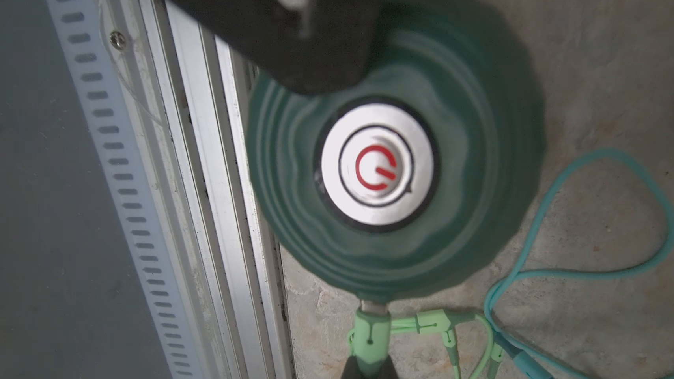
* **the light green plug at column 371, row 332 in-plane end effector correction:** right: 0.1 centimetres, up: 2.2 centimetres
* **Wrist camera up/down from the tool axis toward the silver power button at column 375, row 169:** up
* **the silver power button at column 375, row 169 camera range:** 6.1 centimetres
* **the light green plug at column 371, row 332 camera depth:** 8.1 centimetres
